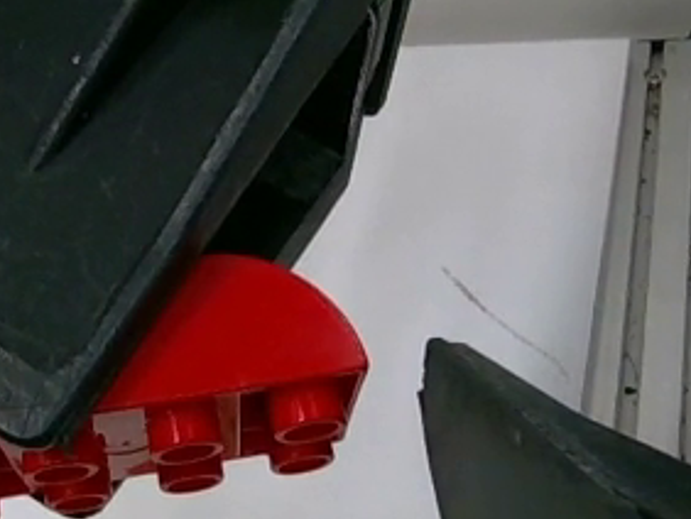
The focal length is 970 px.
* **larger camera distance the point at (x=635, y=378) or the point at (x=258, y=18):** point at (x=635, y=378)
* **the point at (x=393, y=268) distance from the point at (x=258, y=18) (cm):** 45.2
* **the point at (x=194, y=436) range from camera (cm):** 11.4
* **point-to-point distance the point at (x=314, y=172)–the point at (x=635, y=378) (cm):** 38.1
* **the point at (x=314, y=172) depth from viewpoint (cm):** 17.4
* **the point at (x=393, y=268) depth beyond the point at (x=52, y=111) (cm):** 45.9
